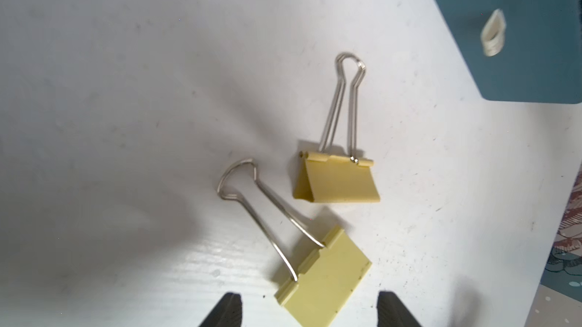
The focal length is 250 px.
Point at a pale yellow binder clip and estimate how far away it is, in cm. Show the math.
Location: (313, 295)
Edge pixels: (221, 177), (346, 301)
Apparent span = √((346 - 221)² + (301 - 177)²) = 176 px
True span ≈ 9.5 cm
Depth = focal length × true span / apparent span = 250 × 9.5 / 176 = 13.5 cm
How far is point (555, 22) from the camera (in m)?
0.150
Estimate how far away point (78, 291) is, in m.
0.093
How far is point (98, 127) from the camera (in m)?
0.088
